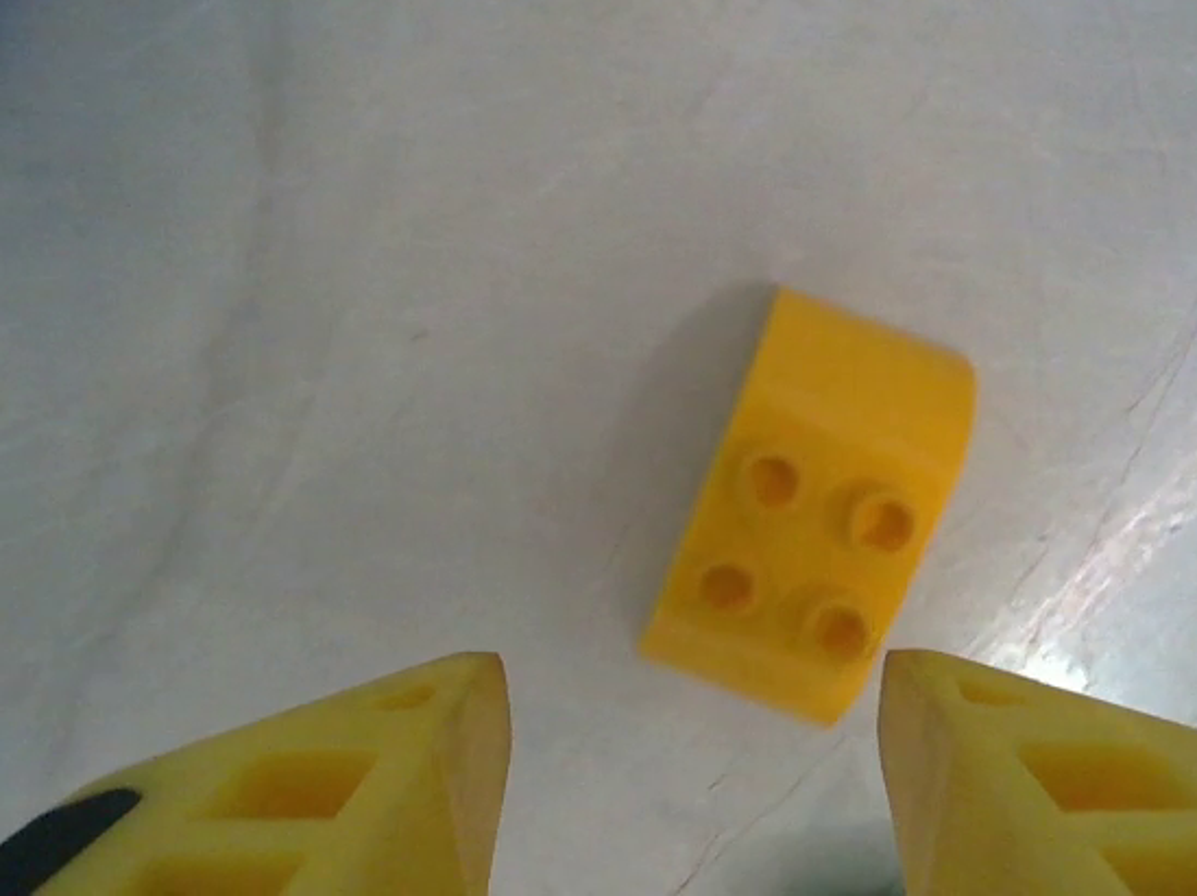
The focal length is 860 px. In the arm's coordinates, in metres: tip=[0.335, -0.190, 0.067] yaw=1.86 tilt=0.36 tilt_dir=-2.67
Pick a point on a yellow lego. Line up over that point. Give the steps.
Yellow lego: at (812, 504)
Going straight down, the gripper lands at: (705, 607)
Gap right in the picture ≈ 0.015 m
Gap up in the picture ≈ 0.015 m
Picture right, in the arm's axes = (cos(yaw), sin(yaw)) = (cos(1.86), sin(1.86)) = (-0.285, 0.958)
Picture up, in the arm's axes = (-sin(yaw), cos(yaw)) = (-0.958, -0.285)
Move = gap right × picture right + gap up × picture up = 0.015 × (-0.285, 0.958) + 0.015 × (-0.958, -0.285) = (-0.019, 0.010) m
Goal = tip + move = (0.335, -0.190) + (-0.019, 0.010) = (0.316, -0.180) m
Distance to move = √((-0.019)² + 0.010²) = 0.021 m
Lined up before moving (within 0.02 m)? 0.021 ≥ 0.02, so no
